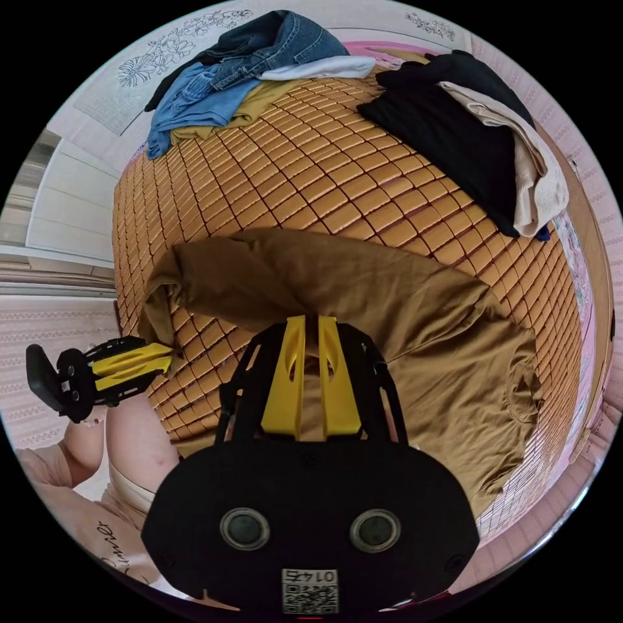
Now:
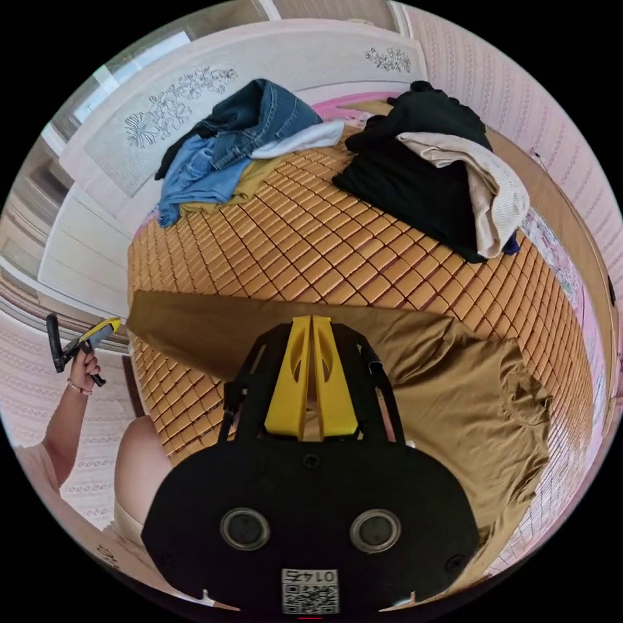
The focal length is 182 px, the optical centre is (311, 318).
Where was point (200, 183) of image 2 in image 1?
[196, 106]
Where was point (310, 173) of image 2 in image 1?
[330, 99]
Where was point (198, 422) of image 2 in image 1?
[182, 372]
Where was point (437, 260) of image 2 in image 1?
[470, 219]
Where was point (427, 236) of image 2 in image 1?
[463, 191]
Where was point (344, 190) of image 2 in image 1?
[370, 120]
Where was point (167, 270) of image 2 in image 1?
[152, 204]
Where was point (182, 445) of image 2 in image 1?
[167, 397]
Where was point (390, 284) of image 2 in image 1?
[417, 233]
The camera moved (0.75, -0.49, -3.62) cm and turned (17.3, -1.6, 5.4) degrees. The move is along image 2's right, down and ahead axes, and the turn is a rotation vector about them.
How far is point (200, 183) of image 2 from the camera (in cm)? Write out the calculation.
Match in image 1: (196, 106)
Lens distortion: too large to triangulate
Estimated depth ≈ 25.8 cm
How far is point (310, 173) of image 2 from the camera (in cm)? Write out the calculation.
Match in image 1: (330, 99)
Lens distortion: too large to triangulate
Estimated depth ≈ 28.7 cm
